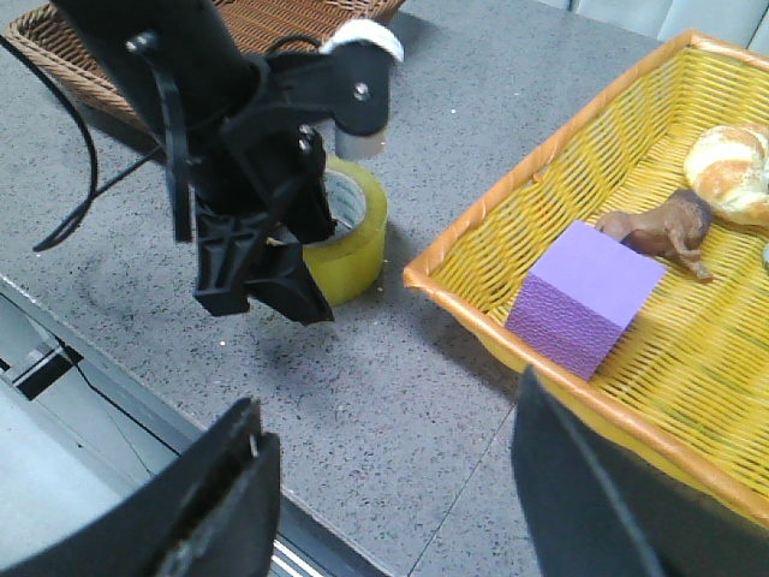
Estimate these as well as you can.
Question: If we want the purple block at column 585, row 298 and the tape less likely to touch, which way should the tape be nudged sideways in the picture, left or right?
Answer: Left.

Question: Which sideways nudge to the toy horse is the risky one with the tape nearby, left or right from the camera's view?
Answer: Left.

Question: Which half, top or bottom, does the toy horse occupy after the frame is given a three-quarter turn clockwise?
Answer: Top.

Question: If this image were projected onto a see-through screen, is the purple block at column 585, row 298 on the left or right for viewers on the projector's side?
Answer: Right.

